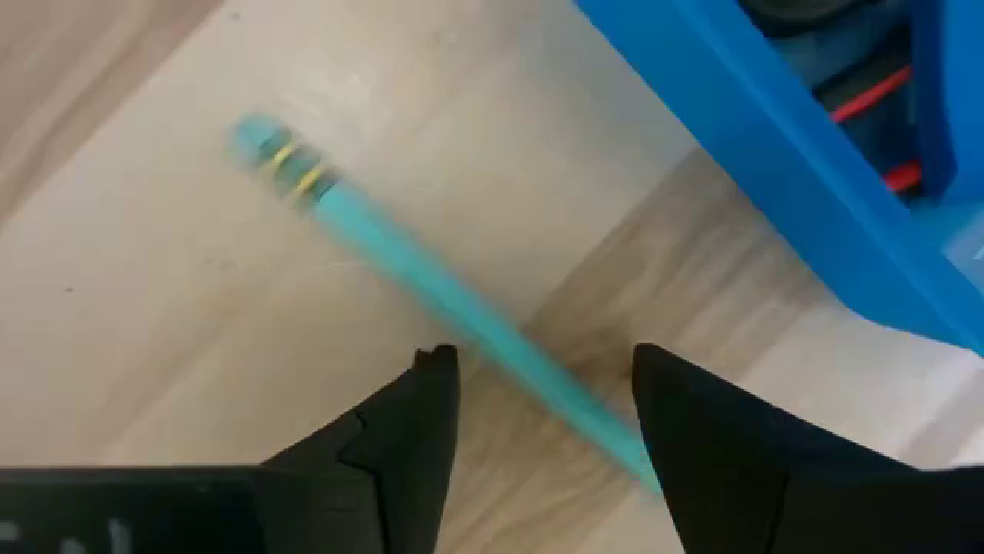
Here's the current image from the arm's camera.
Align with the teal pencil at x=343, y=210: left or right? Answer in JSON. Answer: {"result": "left"}
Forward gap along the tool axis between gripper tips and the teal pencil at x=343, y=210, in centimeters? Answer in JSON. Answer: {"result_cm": 0.9}
